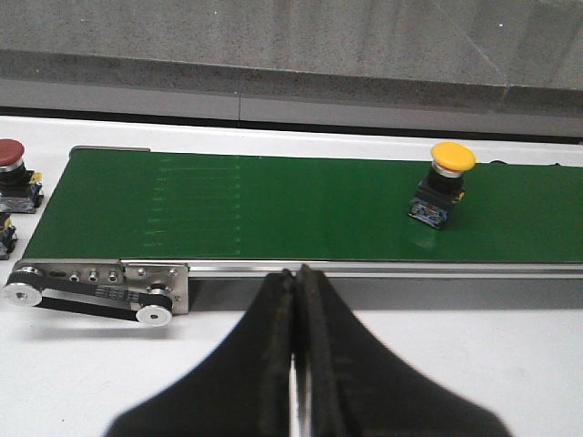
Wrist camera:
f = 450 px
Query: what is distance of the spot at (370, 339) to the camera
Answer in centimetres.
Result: Roughly 8.2 cm
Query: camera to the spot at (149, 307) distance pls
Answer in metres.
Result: Roughly 0.358 m
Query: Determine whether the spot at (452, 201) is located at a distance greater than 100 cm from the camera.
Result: No
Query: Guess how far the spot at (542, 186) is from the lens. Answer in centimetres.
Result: Roughly 48.7 cm
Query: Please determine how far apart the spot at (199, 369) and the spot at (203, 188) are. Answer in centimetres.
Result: Roughly 37.0 cm
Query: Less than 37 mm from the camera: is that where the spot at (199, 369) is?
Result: No
